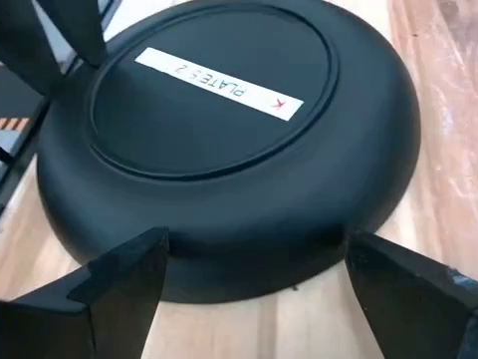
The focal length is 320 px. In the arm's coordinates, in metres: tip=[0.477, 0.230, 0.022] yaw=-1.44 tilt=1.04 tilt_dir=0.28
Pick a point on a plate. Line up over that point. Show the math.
Plate: at (235, 130)
Going straight down, the gripper lands at: (258, 235)
Offset right in the image: about -0.005 m
Offset up in the image: about 0.040 m
Image right, in the arm's axes = (cos(yaw), sin(yaw)) = (cos(-1.44), sin(-1.44)) = (0.130, -0.991)
Image up, in the arm's axes = (-sin(yaw), cos(yaw)) = (0.991, 0.130)
Move = offset right * image right + offset up * image up = -0.005 * (0.130, -0.991) + 0.040 * (0.991, 0.130) = (0.039, 0.010) m
Goal = tip + move = (0.477, 0.230) + (0.039, 0.010) = (0.516, 0.240) m
Length of the move = sqrt(0.039^2 + 0.010^2) = 0.040 m
Lined up already (within 0.02 m)? 0.040 >= 0.02, so no
